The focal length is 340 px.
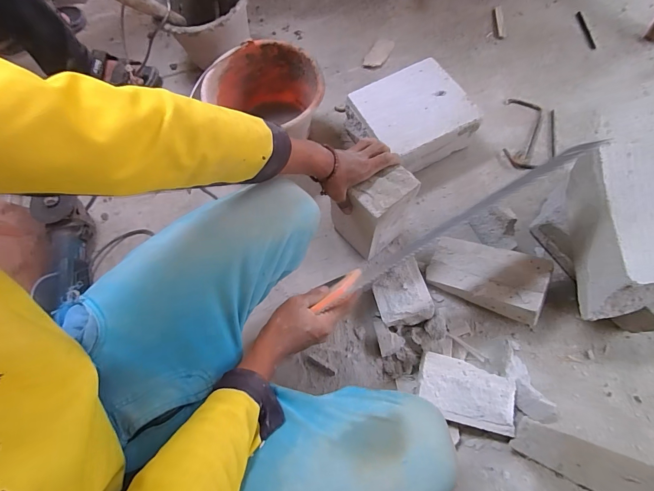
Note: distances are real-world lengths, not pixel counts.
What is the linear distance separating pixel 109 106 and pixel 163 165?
0.06 metres

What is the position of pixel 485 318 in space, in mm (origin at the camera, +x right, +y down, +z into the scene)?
(309, 142, 671)

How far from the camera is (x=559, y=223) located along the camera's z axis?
634mm

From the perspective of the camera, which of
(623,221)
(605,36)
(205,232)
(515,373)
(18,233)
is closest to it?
(205,232)

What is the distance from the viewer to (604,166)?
547 mm

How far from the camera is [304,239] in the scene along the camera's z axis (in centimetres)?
46.7

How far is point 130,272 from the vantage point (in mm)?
421

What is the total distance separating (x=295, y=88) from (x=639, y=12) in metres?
0.95

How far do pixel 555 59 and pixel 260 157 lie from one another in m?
0.91

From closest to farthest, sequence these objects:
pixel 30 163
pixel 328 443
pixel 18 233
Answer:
pixel 30 163 < pixel 328 443 < pixel 18 233

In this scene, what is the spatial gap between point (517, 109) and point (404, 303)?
1.873 feet

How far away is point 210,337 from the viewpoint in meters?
0.42

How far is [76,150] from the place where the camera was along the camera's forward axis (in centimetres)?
24.5

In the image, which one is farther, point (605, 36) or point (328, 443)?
point (605, 36)

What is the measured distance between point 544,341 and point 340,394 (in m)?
0.46

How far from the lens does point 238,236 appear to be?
1.407 feet

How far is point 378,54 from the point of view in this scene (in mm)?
909

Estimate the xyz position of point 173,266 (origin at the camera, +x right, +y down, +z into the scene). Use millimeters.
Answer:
(-186, 25, 416)

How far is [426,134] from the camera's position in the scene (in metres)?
0.70

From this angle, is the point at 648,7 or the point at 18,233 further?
the point at 648,7

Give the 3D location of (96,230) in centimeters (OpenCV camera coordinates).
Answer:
(-52.2, -3.5, 78.1)

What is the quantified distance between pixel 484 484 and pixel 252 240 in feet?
1.82

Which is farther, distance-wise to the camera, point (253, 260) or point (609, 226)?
point (609, 226)
